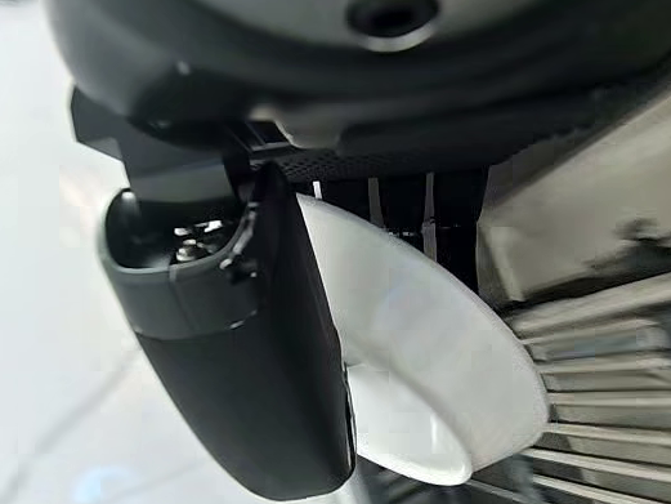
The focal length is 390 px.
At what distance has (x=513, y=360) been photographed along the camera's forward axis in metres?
0.129

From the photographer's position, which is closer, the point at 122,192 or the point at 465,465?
the point at 122,192

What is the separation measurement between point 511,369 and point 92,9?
138 mm

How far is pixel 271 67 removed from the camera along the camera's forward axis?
0.148ft

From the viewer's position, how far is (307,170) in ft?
0.325

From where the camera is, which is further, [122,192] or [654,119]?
[654,119]

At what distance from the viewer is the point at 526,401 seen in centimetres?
13.3

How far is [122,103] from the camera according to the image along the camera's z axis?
49mm

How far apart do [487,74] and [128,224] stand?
54 millimetres

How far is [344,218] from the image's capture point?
0.403ft

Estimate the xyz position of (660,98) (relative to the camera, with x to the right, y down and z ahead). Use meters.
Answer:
(0.094, -0.044, 0.113)

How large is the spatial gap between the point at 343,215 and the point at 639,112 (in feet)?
0.313

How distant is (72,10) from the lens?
43mm

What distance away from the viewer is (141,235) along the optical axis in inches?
2.42

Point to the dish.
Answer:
(432, 365)

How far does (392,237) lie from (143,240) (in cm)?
7.6

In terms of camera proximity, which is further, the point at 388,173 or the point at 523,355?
the point at 523,355

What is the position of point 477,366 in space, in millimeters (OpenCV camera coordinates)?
(47, 38, 126)
